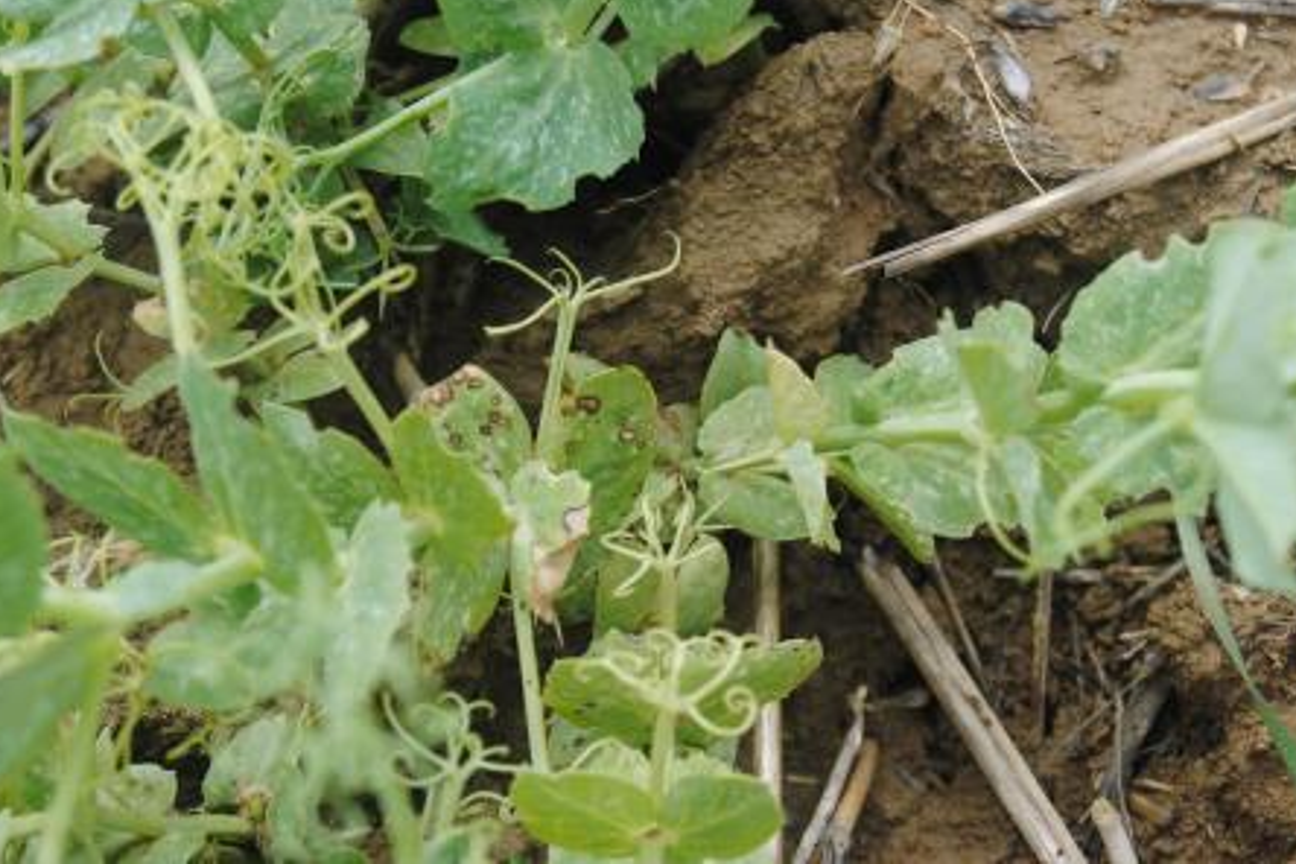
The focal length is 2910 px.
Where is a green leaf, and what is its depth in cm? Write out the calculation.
Position in the image: (699, 669)
Edges: (547, 696), (818, 664)
Span in the image = √((818 − 547)² + (696 − 664)²) = 273 px
Physical span ≈ 4.6 cm
Depth = focal length × physical span ÷ span in the image = 2910 × 4.6 ÷ 273 = 49.0 cm
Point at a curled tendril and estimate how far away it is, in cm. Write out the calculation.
Position in the image: (243, 211)
Edges: (91, 100), (386, 296)
Span in the image = √((386 − 91)² + (296 − 100)²) = 354 px
Physical span ≈ 6.1 cm
Depth = focal length × physical span ÷ span in the image = 2910 × 6.1 ÷ 354 = 50.1 cm
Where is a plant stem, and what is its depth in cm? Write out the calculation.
Position in the image: (529, 664)
Edges: (515, 541), (541, 772)
Span in the image = √((541 − 515)² + (772 − 541)²) = 232 px
Physical span ≈ 4.0 cm
Depth = focal length × physical span ÷ span in the image = 2910 × 4.0 ÷ 232 = 50.2 cm
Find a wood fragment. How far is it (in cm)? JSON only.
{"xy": [1122, 176], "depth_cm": 56.1}
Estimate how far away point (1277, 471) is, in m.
0.392
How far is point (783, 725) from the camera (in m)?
0.562
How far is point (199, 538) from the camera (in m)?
0.448
